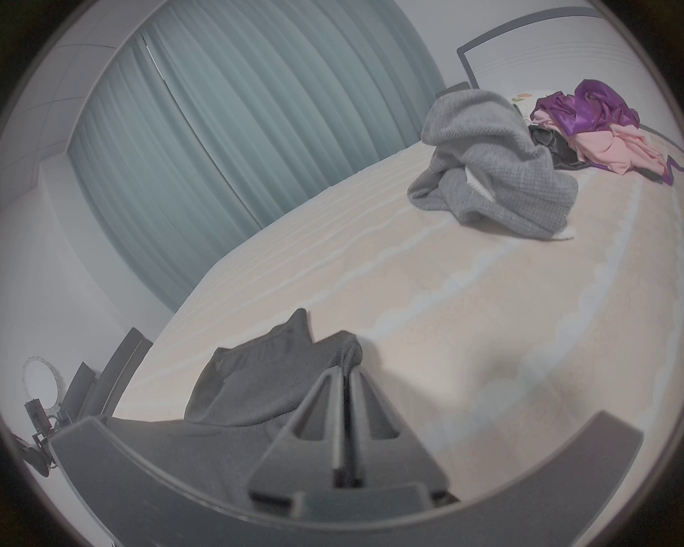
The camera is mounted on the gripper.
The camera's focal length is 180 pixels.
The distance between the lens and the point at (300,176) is 113.3cm.
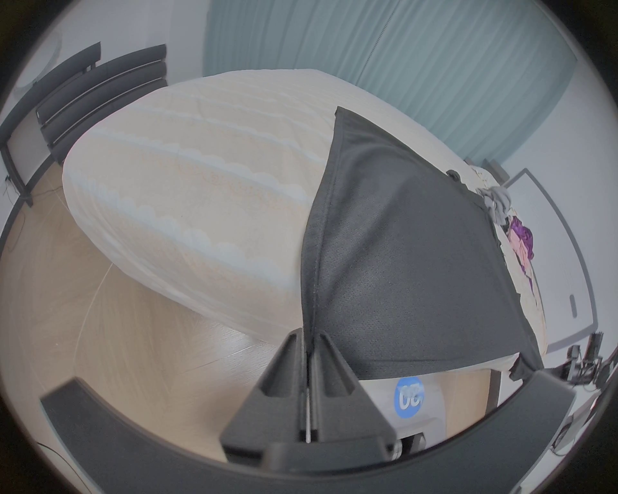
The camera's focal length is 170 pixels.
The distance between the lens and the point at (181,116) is 16.2cm.
